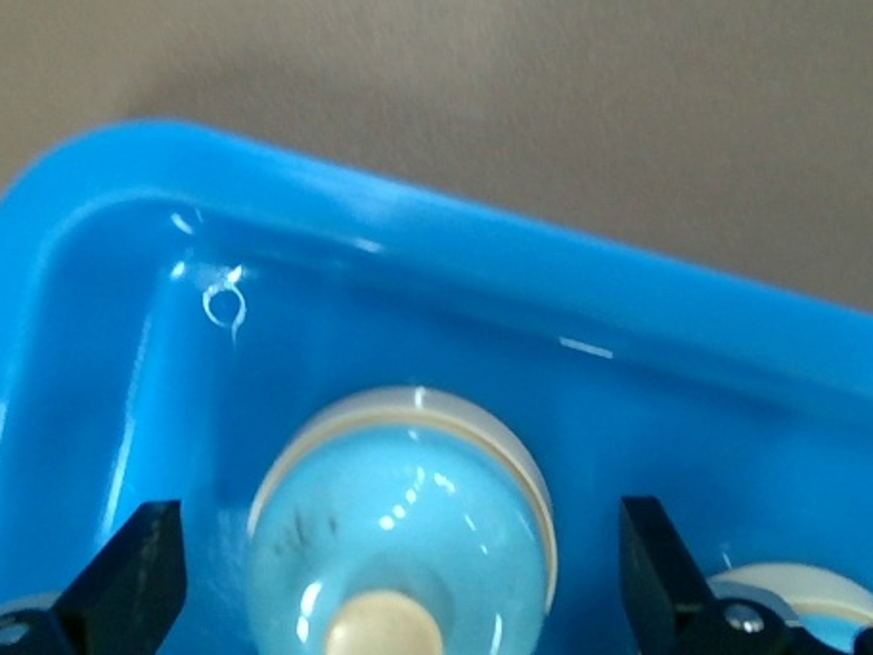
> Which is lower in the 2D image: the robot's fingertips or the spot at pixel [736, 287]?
the robot's fingertips
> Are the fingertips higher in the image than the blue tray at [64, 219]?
no
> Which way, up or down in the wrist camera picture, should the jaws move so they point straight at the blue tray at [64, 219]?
up
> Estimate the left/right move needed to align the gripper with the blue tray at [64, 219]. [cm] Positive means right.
-5.8
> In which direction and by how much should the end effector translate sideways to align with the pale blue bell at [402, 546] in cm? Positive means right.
+0.3
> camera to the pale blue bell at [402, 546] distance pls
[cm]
11.7
